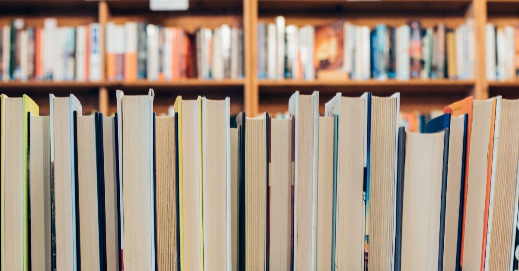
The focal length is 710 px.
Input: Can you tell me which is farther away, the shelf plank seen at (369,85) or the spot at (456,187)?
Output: the shelf plank seen at (369,85)
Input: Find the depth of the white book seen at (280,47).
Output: 263 centimeters
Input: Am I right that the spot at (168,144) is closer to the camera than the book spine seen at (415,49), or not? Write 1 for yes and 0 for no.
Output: 1
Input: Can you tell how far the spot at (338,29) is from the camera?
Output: 265 centimeters
